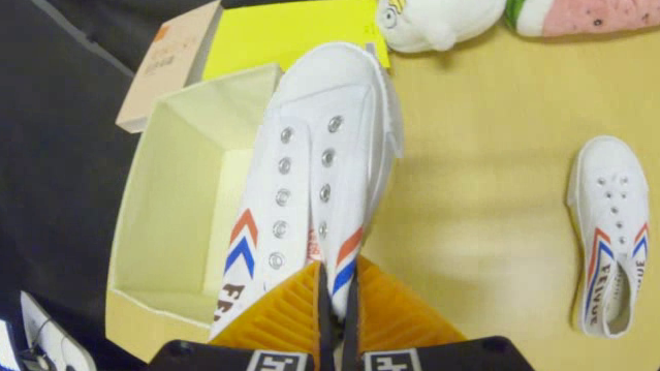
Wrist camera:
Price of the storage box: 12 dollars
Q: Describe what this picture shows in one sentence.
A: An orange-fingered gripper holds a white canvas shoe with red and blue stripes over a wooden table, beside an open pale box, with a matching shoe on the right and plush toys at the top.
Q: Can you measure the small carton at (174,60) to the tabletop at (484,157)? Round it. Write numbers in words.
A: Fifty-one centimetres
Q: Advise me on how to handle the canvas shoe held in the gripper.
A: Grip it firmly but gently by the fabric upper, so it neither slips nor gets crushed.
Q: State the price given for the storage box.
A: 12 dollars
